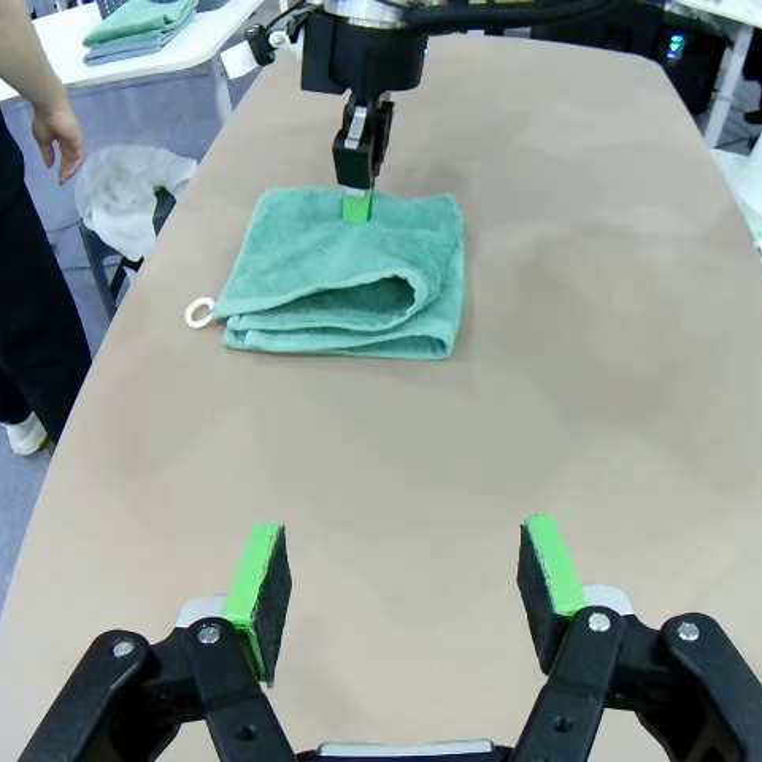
How much length does the mint green towel at pixel x=321, y=284 have? Use centimetres. Tell me briefly.

The longest measurement of the mint green towel at pixel x=321, y=284 is around 19.0 centimeters.

